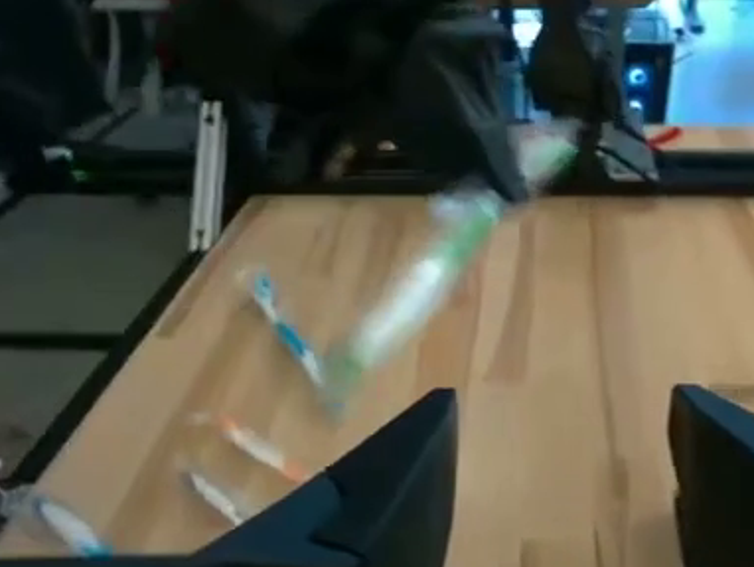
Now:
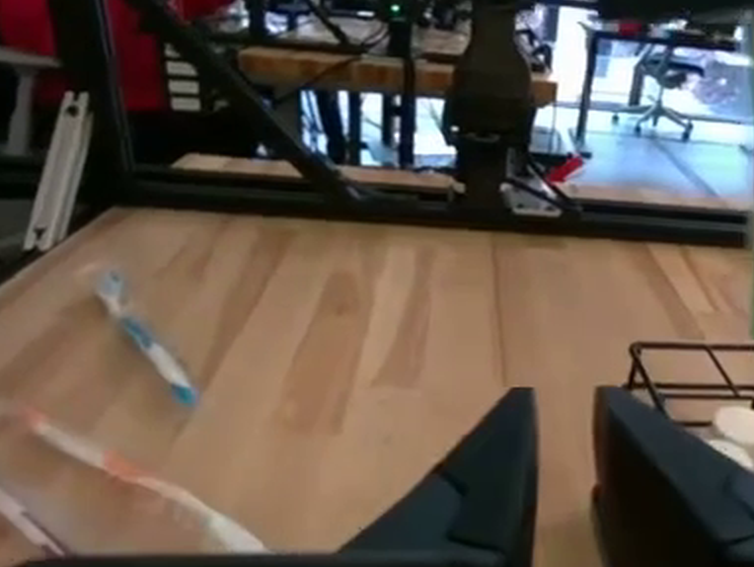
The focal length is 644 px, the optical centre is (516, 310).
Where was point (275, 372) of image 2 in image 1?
[403, 370]
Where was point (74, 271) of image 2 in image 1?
[232, 274]
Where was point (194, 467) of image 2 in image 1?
hidden
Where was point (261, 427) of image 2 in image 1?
hidden
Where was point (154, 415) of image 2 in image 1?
[314, 417]
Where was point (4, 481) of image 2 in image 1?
[217, 479]
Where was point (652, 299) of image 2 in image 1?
[745, 269]
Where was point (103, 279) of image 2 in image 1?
[256, 283]
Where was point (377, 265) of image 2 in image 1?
[484, 245]
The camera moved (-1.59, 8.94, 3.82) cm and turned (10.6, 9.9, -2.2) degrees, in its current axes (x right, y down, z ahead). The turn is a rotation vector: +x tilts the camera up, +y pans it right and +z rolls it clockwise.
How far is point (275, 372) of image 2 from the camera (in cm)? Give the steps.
In image 1: (403, 370)
Lens distortion: small
Corrected for the turn = (403, 370) rotated by (-10.6, -9.9, 2.2) degrees = (272, 493)
Shift in y = 493 − 372 = 121 px
Pixels from centre = 493 − 310 = 183 px
Depth = (focal length × move down − pixels from centre × move ahead) / shift = (644 × 8.94 − 183 × 3.82) / 121 = (5757.36 − 699.06) / 121 = 5058.3 / 121 = 41.8 cm
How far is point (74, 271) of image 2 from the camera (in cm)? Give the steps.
In image 1: (232, 274)
Lens distortion: small
Corrected for the turn = (232, 274) rotated by (-10.6, -9.9, 2.2) degrees = (84, 382)
Shift in y = 382 − 271 = 111 px
Pixels from centre = 382 − 310 = 72 px
Depth = (focal length × move down − pixels from centre × move ahead) / shift = (644 × 8.94 − 72 × 3.82) / 111 = (5757.36 − 275.04) / 111 = 5482.32 / 111 = 49.4 cm
